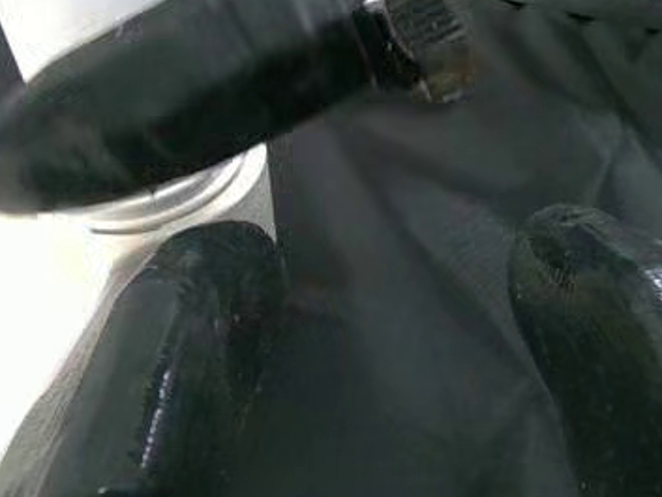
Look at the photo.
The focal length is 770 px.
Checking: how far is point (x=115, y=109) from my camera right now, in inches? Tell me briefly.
Looking through the camera, point (x=115, y=109) is about 4 in away.
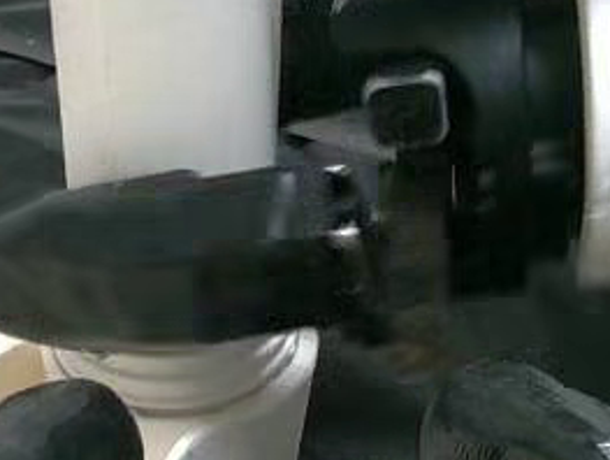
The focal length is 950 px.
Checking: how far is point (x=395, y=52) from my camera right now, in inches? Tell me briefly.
Looking through the camera, point (x=395, y=52) is about 6 in away.
